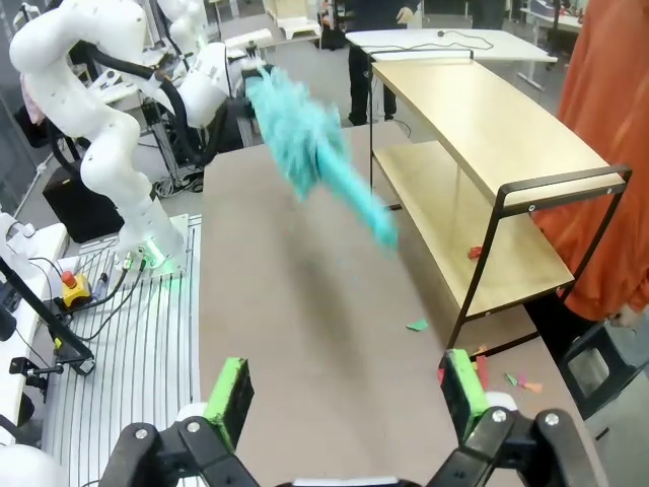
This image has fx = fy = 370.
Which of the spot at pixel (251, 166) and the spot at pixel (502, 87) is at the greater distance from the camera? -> the spot at pixel (251, 166)
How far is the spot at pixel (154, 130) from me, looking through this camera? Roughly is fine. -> 2124 mm
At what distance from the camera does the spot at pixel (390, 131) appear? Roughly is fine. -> 1055 mm
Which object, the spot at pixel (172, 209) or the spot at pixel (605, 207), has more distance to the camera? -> the spot at pixel (172, 209)
